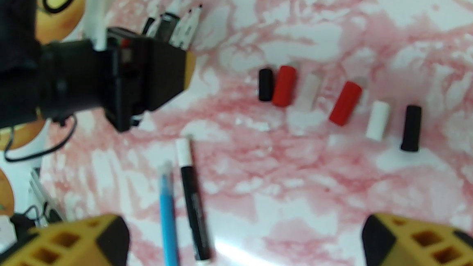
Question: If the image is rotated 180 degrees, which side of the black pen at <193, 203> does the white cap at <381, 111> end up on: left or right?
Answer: left

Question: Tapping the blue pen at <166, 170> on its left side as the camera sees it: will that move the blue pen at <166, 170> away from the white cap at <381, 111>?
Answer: no

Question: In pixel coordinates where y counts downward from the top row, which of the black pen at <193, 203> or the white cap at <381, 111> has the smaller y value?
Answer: the white cap

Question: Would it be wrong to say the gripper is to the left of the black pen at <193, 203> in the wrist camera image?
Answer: yes

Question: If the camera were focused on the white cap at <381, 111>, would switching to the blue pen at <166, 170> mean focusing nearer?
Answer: no

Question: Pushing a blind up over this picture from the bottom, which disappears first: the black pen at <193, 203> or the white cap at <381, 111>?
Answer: the black pen

